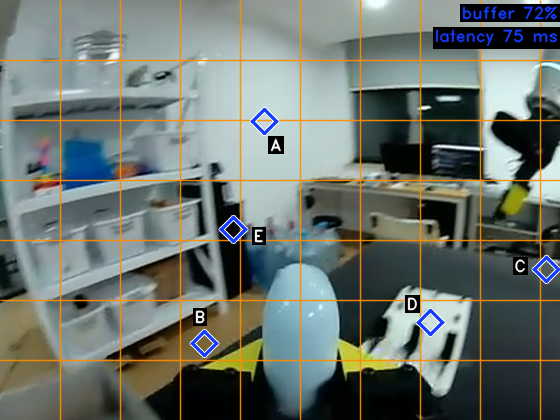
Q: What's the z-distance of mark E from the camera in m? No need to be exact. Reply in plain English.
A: It's roughly 2.1 metres from the lens.
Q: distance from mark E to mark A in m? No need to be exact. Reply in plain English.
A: Looks like 1.1 metres.
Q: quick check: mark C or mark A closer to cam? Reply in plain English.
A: I'd say mark C.
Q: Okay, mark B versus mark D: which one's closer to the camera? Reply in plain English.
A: Closer: mark D
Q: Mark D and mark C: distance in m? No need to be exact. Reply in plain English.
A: Around 0.5 metres.
